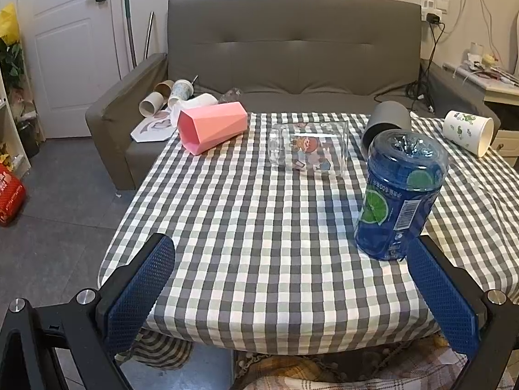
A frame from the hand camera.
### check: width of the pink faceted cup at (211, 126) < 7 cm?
yes

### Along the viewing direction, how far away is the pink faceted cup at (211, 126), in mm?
Looks like 389 mm.

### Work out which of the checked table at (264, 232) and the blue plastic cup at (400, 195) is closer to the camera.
Looks like the blue plastic cup.

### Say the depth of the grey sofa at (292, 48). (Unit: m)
Somewhere near 1.149 m.

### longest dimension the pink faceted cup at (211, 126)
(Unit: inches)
Around 4.2 in, longest side.

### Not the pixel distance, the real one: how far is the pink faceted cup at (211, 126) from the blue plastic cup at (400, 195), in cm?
Somewhere around 27.7 cm.

